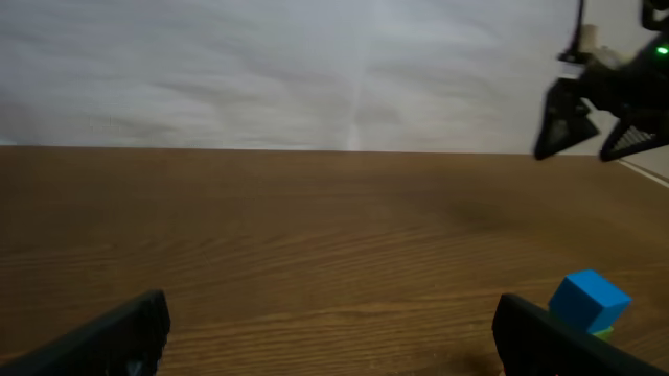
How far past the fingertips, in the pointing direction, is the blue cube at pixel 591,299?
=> 107 millimeters.
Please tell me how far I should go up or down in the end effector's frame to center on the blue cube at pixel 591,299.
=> 90 millimeters down.
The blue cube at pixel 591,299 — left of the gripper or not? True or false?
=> False.
